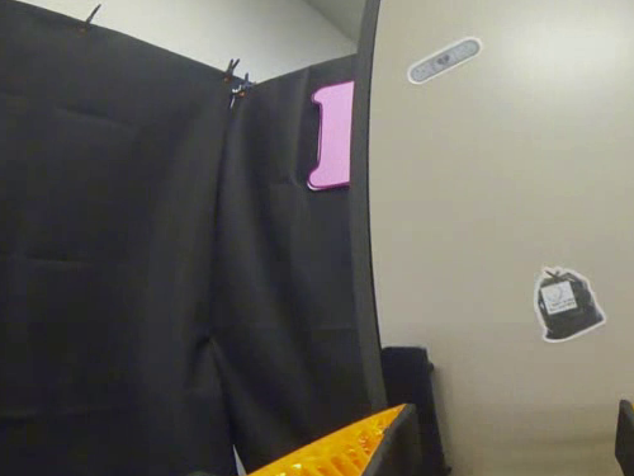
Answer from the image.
the cabinet door located at (615,283) depth (from camera): 18 centimeters
greater camera distance (the spot at pixel (562,441), the spot at pixel (304,267)): The spot at pixel (304,267)
camera range to the spot at pixel (197,390): 102 centimeters
the spot at pixel (600,206) z distance from camera: 19 centimeters
